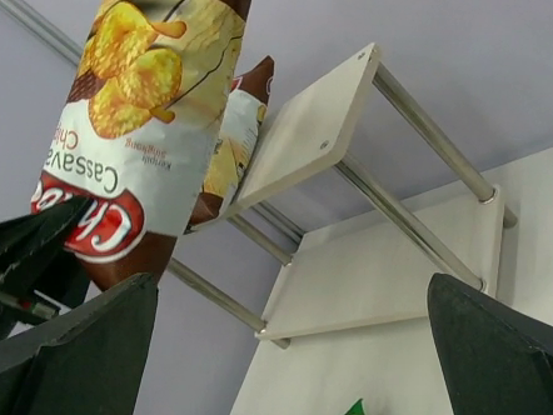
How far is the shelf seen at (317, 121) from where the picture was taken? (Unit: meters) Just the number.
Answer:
0.57
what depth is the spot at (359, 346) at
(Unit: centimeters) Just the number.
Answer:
80
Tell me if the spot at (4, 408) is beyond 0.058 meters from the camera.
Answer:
yes
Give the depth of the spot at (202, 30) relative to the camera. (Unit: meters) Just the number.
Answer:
0.36
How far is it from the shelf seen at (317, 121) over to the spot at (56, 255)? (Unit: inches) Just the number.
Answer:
12
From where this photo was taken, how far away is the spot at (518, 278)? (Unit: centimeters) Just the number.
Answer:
65
